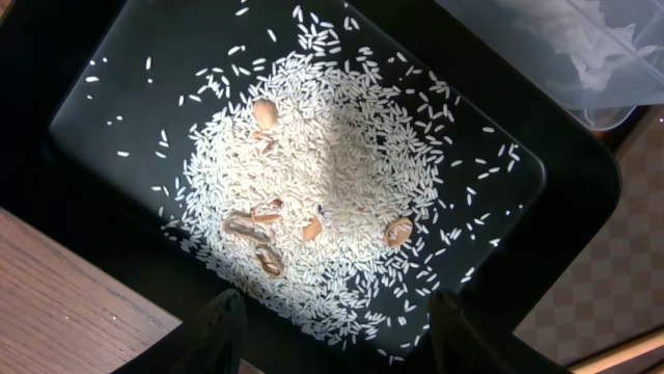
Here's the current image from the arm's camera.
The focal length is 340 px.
1. Camera distance of point column 269, row 347?
~18.1 cm
2. Measure point column 316, row 332 to point column 211, row 237, straight line.
~8.6 cm
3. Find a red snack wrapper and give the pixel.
Can't see any red snack wrapper
4. How far back from the lens is the black tray at column 84, row 52?
~17.4 cm
